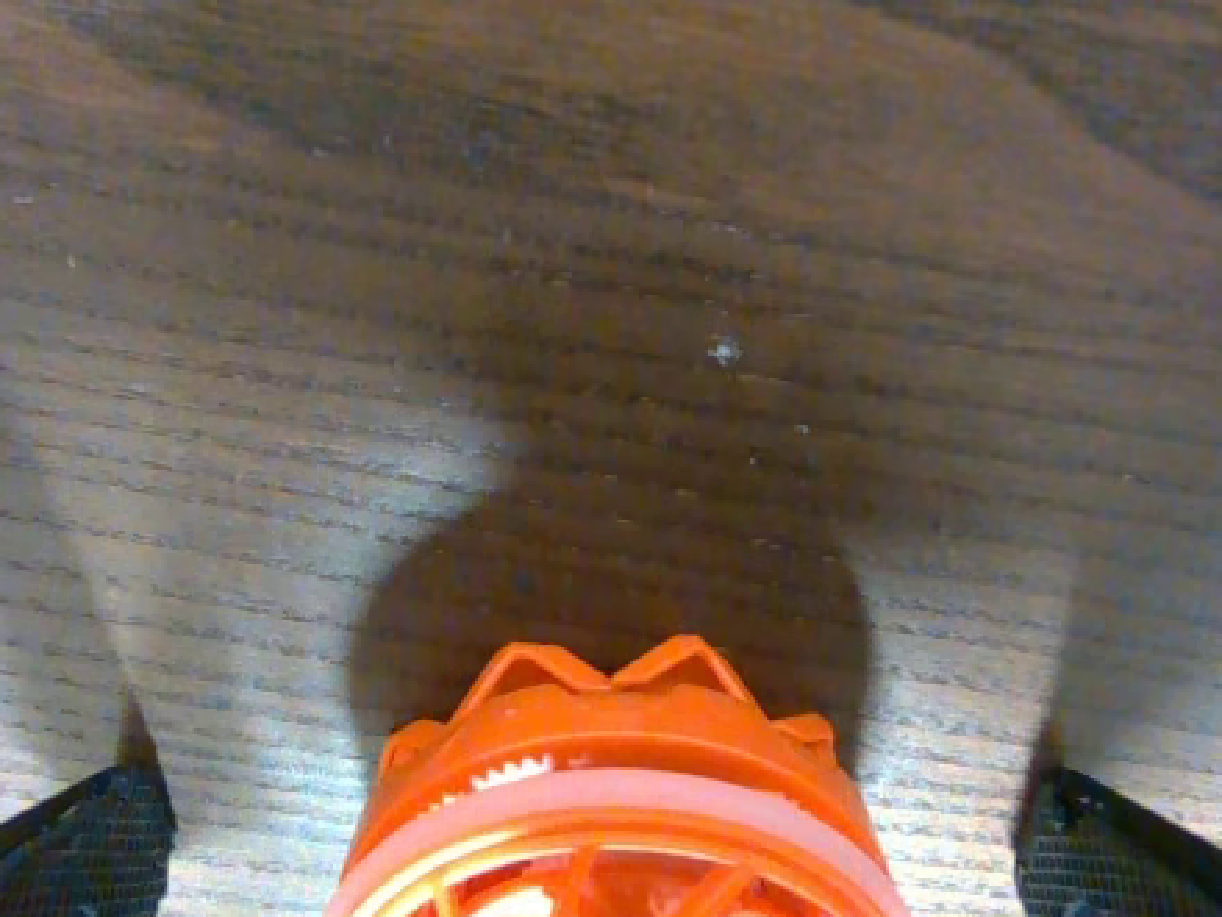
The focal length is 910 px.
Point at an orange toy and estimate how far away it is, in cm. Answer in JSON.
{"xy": [617, 848], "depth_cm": 6.9}
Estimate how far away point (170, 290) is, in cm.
7.4
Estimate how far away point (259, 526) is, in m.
0.083
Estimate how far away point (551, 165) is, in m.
0.070
